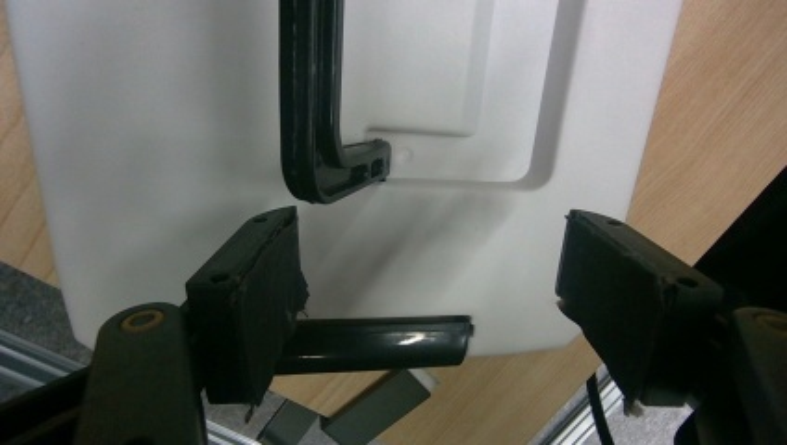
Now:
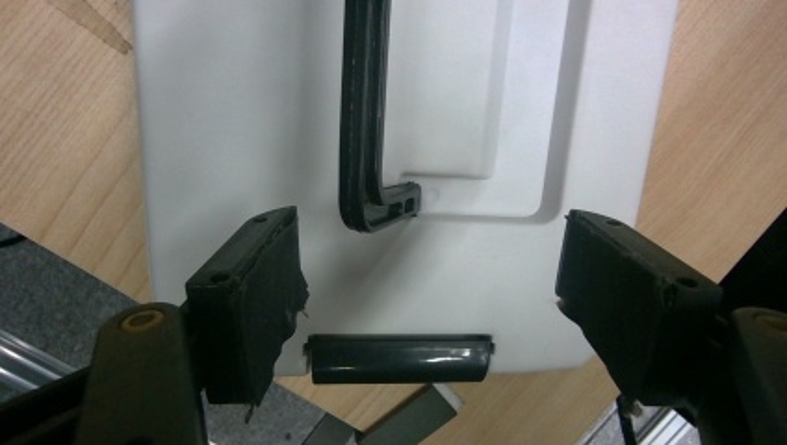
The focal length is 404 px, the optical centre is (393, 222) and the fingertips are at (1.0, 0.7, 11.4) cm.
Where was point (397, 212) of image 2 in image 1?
[361, 176]
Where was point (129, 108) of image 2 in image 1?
[2, 58]
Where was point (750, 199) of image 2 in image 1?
[747, 162]
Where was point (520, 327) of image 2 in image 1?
[501, 306]
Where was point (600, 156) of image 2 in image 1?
[600, 113]
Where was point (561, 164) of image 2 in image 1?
[555, 121]
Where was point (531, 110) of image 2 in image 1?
[523, 55]
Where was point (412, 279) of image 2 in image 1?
[383, 254]
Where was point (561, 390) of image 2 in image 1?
[541, 365]
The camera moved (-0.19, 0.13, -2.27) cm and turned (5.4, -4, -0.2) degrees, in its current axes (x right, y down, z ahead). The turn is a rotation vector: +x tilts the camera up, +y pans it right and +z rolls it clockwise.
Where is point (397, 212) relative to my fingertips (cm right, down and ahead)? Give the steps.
Same point in image 1: (361, 176)
Lens distortion: small
Corrected for the turn = (361, 176) rotated by (-5.4, 4, 0.2) degrees = (389, 214)
Parallax in x = 389 − 397 = -8 px, too small to triangulate
Depth by eye ≈ 12.0 cm
Right of the camera = (x − centre x) × depth ÷ focal length = (397 − 393) × 12.0 ÷ 404 = 0.1 cm
Down from the camera = (y − centre y) × depth ÷ focal length = (212 − 222) × 12.0 ÷ 404 = -0.3 cm
From the fingertips = (right, down, depth) − fingertips = (0.1, -0.3, 12.0) − (1.0, 0.7, 11.4) = (-0.9, -1.0, 0.6) cm
If I closed now, would that point be between the fingertips? maybe
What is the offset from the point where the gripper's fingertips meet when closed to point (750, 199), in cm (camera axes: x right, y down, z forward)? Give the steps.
Same point in image 1: (747, 162)
Lens distortion: small
Corrected for the turn = (747, 162) rotated by (-5.4, 4, 0.2) degrees = (796, 199)
Parallax in x = 796 − 750 = 46 px
Pixels from centre = 796 − 393 = 403 px
Depth = (focal length × move right − pixels from centre × move ahead) ÷ parallax = (404 × (-0.19) − 403 × (-2.27)) ÷ 46 = (-76.76 − (-914.81)) ÷ 46 = 838.05 ÷ 46 = 18.2 cm
Right of the camera ≈ 16.3 cm
Down from the camera ≈ -1.1 cm
From the fingertips = (right, down, depth) − fingertips = (16.3, -1.1, 18.2) − (1.0, 0.7, 11.4) = (15.3, -1.8, 6.8) cm
If I closed now, would that point be between the fingertips? no
